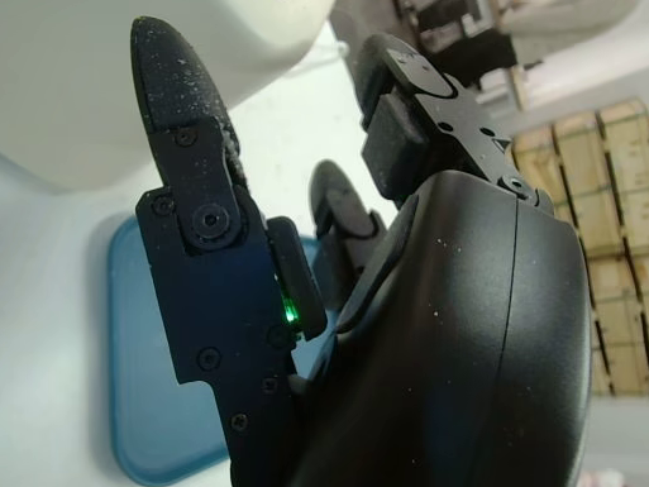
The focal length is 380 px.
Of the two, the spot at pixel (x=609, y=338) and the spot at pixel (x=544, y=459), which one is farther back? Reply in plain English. Of the pair the spot at pixel (x=609, y=338) and the spot at pixel (x=544, y=459), the one farther out is the spot at pixel (x=609, y=338).
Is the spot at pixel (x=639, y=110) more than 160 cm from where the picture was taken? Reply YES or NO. YES
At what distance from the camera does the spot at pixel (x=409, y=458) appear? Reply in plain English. The camera is separated from the spot at pixel (x=409, y=458) by 5.6 cm.
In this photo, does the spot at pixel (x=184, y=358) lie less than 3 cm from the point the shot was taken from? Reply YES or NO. NO
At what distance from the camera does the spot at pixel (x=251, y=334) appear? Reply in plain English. Measured from the camera, the spot at pixel (x=251, y=334) is 7.5 cm away.
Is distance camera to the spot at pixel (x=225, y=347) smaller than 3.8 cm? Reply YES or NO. NO
